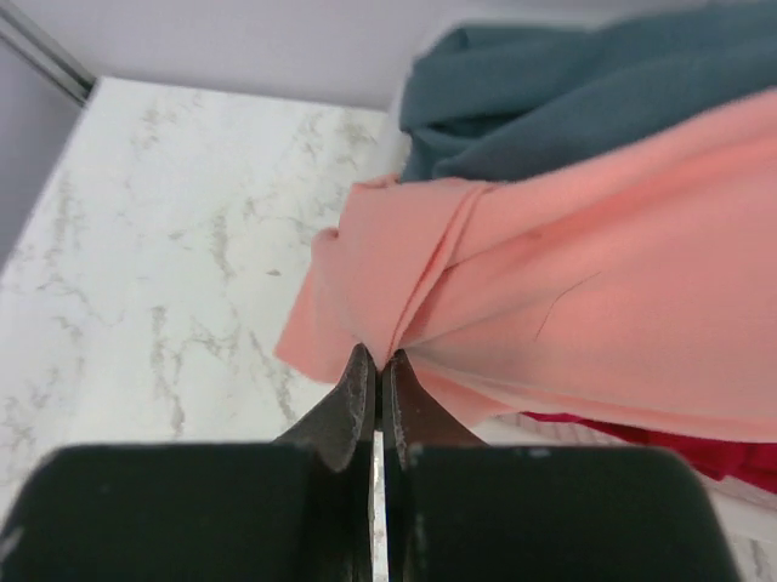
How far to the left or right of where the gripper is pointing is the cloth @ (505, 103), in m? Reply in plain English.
The horizontal offset in the image from the tool tip to the cloth @ (505, 103) is 0.065 metres to the right.
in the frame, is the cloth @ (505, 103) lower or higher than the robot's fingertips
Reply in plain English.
In the frame, the cloth @ (505, 103) appears higher than the robot's fingertips.
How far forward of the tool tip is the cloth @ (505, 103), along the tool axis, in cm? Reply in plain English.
The remaining forward travel before the fingers are even with the cloth @ (505, 103) is 15.4 centimetres.
